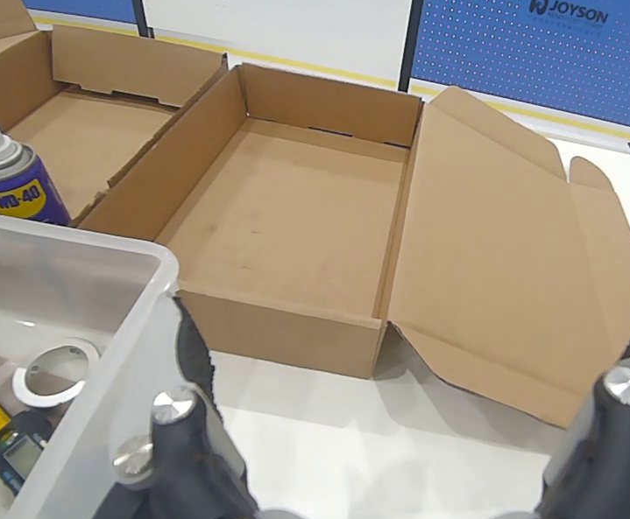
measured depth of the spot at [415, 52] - 2208mm
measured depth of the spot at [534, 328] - 289mm
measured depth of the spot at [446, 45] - 2136mm
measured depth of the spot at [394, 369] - 305mm
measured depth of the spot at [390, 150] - 500mm
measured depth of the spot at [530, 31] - 1958mm
